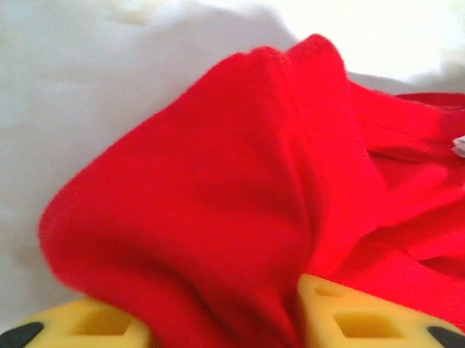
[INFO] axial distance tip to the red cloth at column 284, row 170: 8 mm
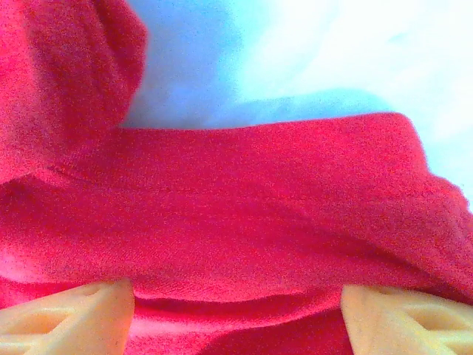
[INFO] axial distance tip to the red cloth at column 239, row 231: 5 mm
